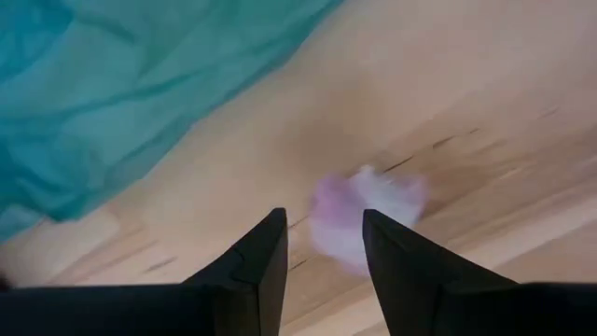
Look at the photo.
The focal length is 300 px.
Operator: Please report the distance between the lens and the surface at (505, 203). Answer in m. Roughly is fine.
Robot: 0.15
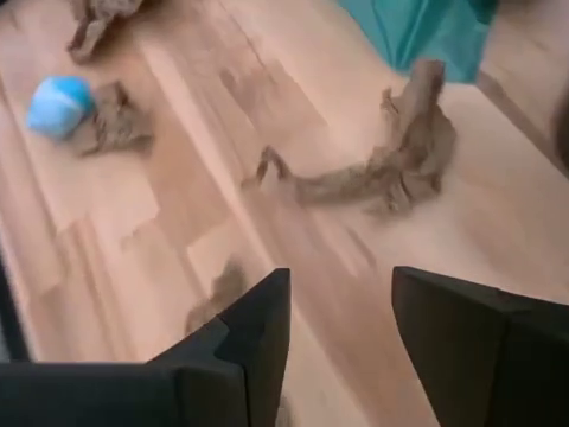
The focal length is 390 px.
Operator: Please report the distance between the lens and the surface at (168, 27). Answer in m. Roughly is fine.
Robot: 0.33
